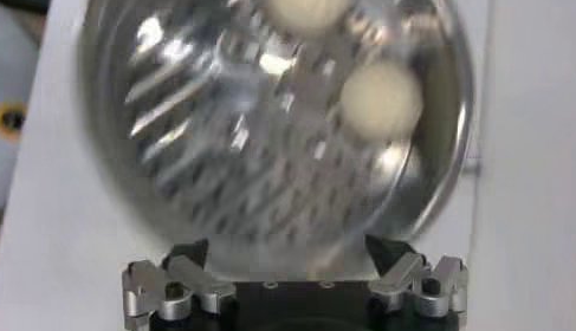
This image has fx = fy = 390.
**Question:** Estimate how far from the lens pixel (382,302) is. Answer in cm.
**Answer:** I'd say 15.5cm.

**Question:** How far back from the lens is pixel (149,28) in cm?
**Answer:** That's 31.6cm.

**Question:** For this image, determine the depth of the pot located at (280,97). Answer in cm.
**Answer:** The pot located at (280,97) sits about 34.3cm away.

**Question:** Nearer to camera: pixel (353,155), or pixel (45,190)?
**Answer:** That would be pixel (353,155).

**Question:** Estimate the camera's range to pixel (567,313). Answer in cm.
**Answer:** I'd say 44.4cm.

**Question:** Measure the straight-line distance from pixel (567,313) to the pot located at (280,97). Answer in cm.
**Answer:** Roughly 39.9cm.

**Question:** Range to pixel (10,25) in cm?
**Answer:** The camera is 86.4cm from pixel (10,25).

